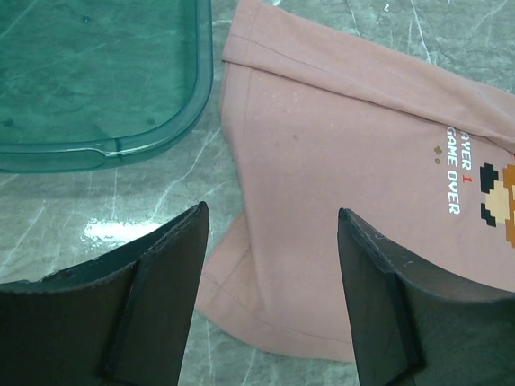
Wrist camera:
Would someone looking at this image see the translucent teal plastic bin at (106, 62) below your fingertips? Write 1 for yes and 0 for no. 0.
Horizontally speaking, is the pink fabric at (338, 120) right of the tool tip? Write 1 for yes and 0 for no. 1
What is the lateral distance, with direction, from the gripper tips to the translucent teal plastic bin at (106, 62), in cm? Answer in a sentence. The horizontal offset in the image from the tool tip to the translucent teal plastic bin at (106, 62) is 18.7cm left.
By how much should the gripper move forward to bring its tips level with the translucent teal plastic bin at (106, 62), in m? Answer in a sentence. The approach-axis offset between the TCP and the translucent teal plastic bin at (106, 62) is 0.241m.
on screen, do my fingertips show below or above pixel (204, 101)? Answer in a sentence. The fingertips appear below pixel (204, 101) in the shot.
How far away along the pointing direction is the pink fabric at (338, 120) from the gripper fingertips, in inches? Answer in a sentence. The pink fabric at (338, 120) lies ahead of the gripper tips, along the gripper axis, by 9.1in.
